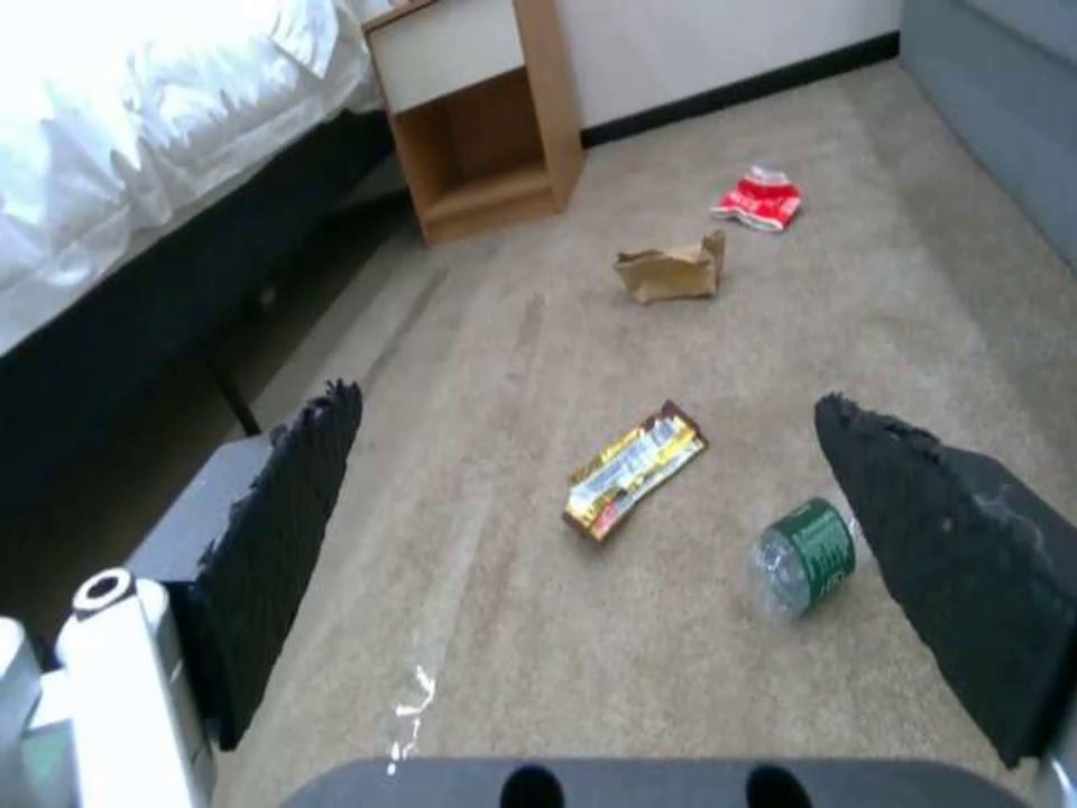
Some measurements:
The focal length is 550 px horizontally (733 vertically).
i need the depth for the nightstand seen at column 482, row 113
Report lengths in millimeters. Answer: That's 1626 millimeters.
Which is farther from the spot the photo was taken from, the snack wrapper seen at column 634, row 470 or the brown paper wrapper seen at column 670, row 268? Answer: The brown paper wrapper, by depth.
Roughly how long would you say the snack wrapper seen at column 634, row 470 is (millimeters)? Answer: Roughly 203 millimeters at its longest.
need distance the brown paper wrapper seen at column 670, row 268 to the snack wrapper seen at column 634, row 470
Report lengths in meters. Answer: About 0.348 meters, straight-line.
